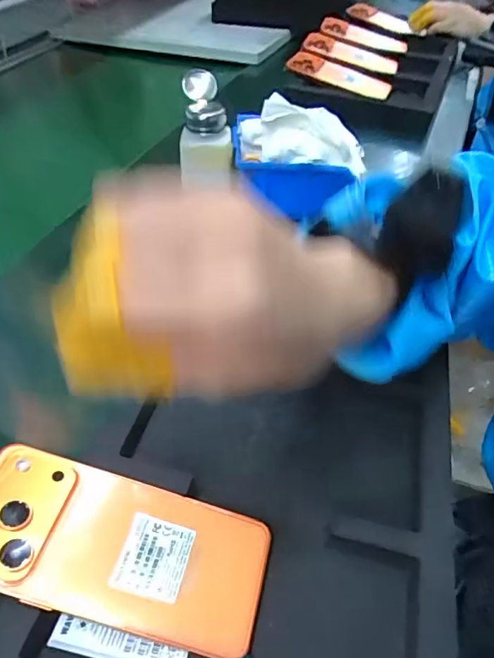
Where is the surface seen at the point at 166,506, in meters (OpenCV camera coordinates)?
(-0.047, 0.104, 0.273)

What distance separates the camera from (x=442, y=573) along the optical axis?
0.249 meters

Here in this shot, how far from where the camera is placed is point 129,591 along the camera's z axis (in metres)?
0.240

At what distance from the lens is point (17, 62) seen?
3.175 ft

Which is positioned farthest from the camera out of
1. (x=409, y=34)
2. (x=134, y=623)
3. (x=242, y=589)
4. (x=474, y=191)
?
(x=409, y=34)

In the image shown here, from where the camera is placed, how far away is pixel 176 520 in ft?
0.886

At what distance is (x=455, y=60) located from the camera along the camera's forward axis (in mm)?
865

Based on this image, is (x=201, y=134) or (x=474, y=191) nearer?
(x=474, y=191)

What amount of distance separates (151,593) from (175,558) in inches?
0.84

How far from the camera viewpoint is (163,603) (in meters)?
0.239

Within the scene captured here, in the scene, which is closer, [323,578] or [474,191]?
[323,578]

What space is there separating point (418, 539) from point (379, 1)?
1.324 meters

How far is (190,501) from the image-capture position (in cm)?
27.7

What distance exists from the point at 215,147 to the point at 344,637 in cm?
43.3

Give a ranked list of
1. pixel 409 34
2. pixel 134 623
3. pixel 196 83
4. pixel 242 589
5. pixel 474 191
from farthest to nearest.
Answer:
pixel 409 34 > pixel 196 83 > pixel 474 191 > pixel 242 589 > pixel 134 623

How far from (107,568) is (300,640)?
109 millimetres

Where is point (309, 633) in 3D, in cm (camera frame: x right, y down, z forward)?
(3.3, 16.3, 24.4)

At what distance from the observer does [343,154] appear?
508 millimetres

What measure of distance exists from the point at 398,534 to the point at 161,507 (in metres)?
0.137

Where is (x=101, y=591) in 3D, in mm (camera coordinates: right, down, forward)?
(-75, 136, 238)

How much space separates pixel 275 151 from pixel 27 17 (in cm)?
76.5

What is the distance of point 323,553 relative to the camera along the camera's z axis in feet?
0.897

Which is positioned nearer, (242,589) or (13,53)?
(242,589)
